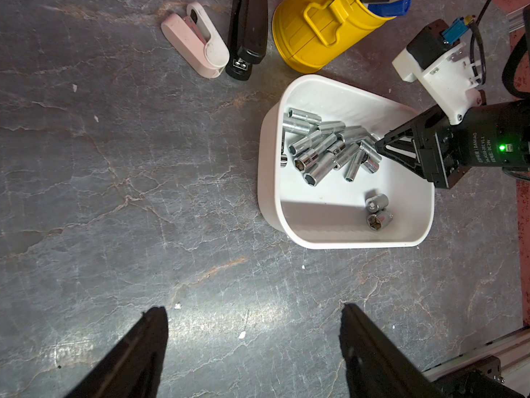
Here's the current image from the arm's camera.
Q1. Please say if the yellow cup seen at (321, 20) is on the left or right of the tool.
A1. right

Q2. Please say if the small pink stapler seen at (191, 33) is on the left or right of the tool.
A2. left

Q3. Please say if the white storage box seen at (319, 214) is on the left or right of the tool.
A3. right

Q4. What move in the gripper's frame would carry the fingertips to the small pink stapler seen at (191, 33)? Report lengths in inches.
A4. left by 2.4 in, up by 3.9 in, forward by 8.3 in

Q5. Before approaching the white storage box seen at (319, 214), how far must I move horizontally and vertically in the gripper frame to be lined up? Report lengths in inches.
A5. right by 3.4 in, down by 3.7 in

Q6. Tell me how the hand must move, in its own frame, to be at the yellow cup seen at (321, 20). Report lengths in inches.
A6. right by 2.7 in, up by 4.4 in, forward by 8.9 in

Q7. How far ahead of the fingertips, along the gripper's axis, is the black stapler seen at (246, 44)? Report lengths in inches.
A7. 8.3 in

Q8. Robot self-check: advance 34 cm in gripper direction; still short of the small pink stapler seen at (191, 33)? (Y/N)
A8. N

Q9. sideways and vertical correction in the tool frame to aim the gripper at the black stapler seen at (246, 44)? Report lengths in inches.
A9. left by 0.2 in, up by 3.6 in

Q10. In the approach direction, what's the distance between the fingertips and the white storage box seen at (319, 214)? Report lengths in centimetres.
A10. 20.1 cm

